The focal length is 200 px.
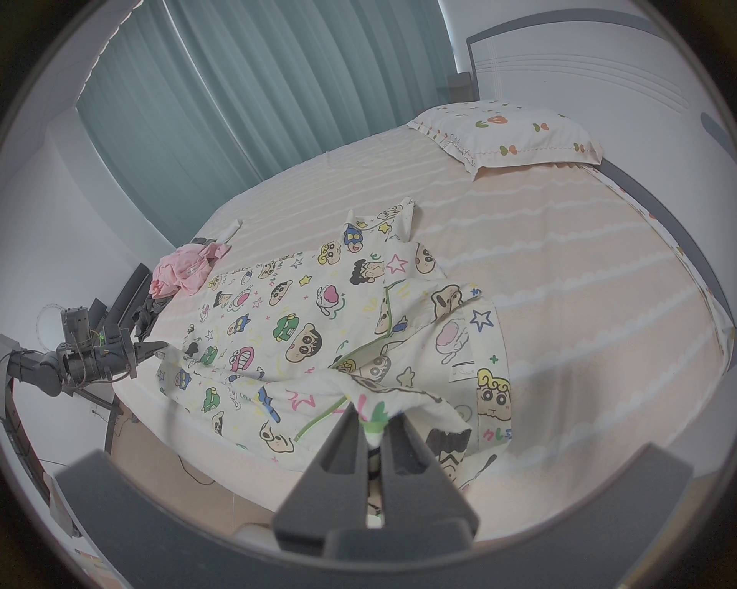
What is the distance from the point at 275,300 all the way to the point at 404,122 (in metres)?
1.539

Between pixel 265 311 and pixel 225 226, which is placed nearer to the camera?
pixel 265 311

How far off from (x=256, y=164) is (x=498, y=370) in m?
1.882

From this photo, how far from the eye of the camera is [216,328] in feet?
1.099

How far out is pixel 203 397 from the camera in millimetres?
236

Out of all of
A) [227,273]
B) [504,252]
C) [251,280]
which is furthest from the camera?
[227,273]

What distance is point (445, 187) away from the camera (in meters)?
0.364

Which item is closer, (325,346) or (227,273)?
(325,346)

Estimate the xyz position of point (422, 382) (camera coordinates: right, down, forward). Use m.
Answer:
(0.051, 0.083, 0.175)

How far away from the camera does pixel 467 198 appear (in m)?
0.322

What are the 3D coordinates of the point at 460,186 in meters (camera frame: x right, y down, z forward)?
(0.188, -0.219, 0.351)

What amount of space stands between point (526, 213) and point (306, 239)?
423mm

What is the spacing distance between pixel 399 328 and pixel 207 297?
50.8cm

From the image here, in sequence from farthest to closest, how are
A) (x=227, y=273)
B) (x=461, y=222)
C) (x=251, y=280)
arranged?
(x=227, y=273) > (x=251, y=280) > (x=461, y=222)

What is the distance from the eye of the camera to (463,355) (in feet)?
0.572

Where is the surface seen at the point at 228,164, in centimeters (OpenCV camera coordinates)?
(-114.6, -106.9, 124.1)

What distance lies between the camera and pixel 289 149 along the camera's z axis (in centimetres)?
122.9

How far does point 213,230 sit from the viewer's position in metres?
0.871

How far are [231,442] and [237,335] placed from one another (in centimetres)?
17.3

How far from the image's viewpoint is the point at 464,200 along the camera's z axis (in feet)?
1.050

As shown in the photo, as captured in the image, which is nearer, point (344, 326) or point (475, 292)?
point (475, 292)

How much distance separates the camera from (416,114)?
1.093 metres

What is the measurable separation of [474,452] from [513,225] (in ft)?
0.978
